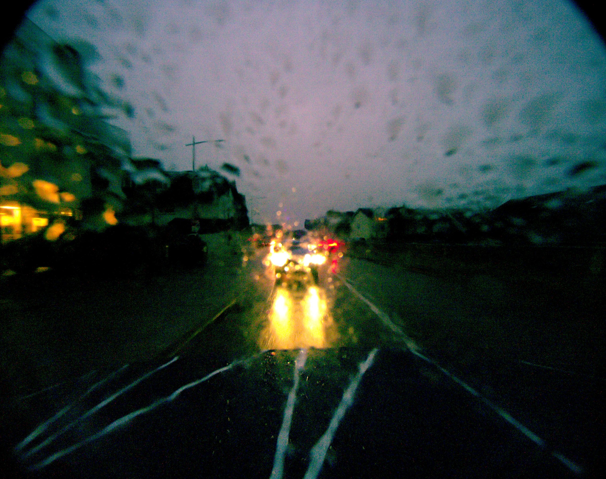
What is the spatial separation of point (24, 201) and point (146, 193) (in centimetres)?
1595

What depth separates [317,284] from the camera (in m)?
7.83

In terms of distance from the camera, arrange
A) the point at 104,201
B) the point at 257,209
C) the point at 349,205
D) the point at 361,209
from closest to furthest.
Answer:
1. the point at 104,201
2. the point at 257,209
3. the point at 361,209
4. the point at 349,205

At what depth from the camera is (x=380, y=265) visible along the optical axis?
1240 centimetres

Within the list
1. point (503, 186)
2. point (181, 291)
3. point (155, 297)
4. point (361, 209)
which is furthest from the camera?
point (361, 209)

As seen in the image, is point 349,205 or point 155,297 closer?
point 155,297

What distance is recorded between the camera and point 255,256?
70.3 ft

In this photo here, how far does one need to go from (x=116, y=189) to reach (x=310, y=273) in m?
14.2

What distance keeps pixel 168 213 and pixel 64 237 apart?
18.8 metres

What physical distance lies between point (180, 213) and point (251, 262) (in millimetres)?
14533

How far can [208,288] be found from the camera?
7157 millimetres

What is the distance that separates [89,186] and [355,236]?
55327 millimetres

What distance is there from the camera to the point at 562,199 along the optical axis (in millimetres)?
29585

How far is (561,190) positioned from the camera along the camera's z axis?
31.4 meters

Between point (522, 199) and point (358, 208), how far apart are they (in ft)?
101

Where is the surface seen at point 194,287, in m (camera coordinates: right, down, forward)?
(-3.73, 1.55, 7.23)

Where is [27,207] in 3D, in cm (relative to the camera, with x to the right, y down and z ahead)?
(-1257, -155, 967)

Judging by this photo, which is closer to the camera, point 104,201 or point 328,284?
point 328,284

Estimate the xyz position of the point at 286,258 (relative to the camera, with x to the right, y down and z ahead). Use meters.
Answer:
(-0.73, 0.67, 8.50)

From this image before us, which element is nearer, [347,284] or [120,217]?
[347,284]

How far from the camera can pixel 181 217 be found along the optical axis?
24.4m

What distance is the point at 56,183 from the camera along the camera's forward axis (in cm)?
1034

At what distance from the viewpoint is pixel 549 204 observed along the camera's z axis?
29967 mm
